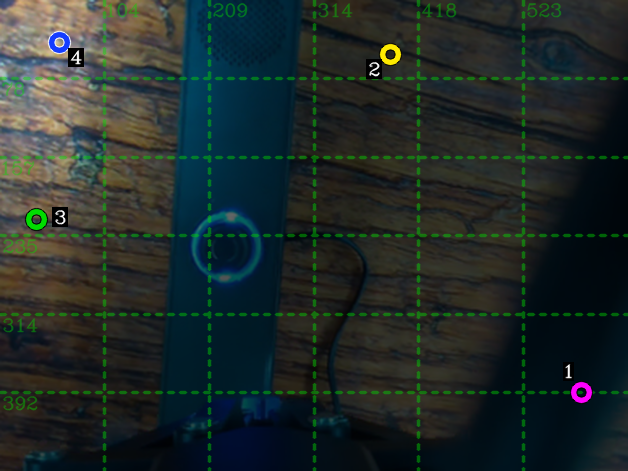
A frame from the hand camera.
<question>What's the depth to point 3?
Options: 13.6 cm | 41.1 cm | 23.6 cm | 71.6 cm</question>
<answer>41.1 cm</answer>
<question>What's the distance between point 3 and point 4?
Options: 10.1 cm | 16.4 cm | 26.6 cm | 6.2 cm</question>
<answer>10.1 cm</answer>
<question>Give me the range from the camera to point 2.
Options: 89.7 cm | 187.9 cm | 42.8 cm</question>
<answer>42.8 cm</answer>
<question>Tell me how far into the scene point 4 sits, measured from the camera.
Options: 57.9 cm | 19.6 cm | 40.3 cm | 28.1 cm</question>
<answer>40.3 cm</answer>
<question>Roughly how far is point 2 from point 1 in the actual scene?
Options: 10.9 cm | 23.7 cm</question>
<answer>23.7 cm</answer>
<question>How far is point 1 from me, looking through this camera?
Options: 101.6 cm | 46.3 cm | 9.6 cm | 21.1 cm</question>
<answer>46.3 cm</answer>
